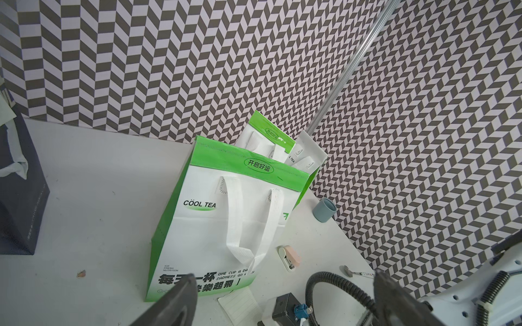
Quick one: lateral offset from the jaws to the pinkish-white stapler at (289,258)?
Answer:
It's 1.3 in right.
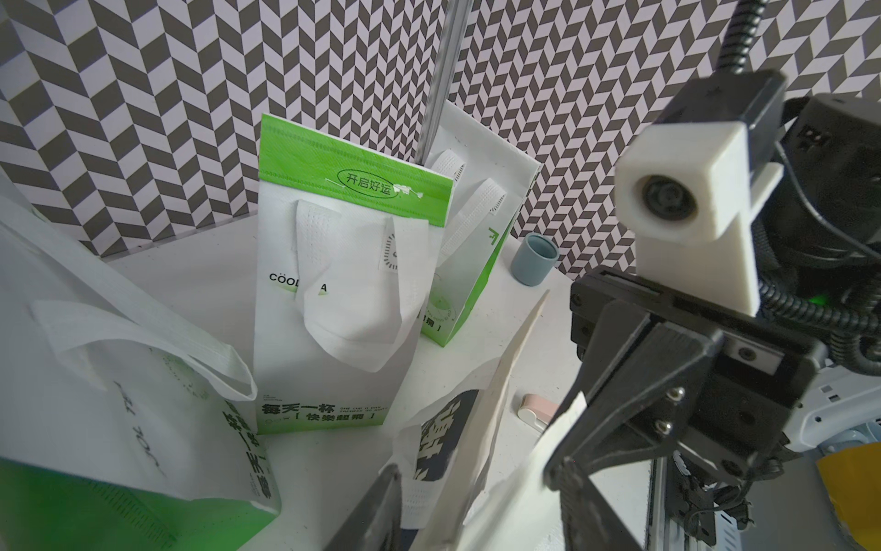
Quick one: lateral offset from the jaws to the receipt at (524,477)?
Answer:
It's 0.8 in right.
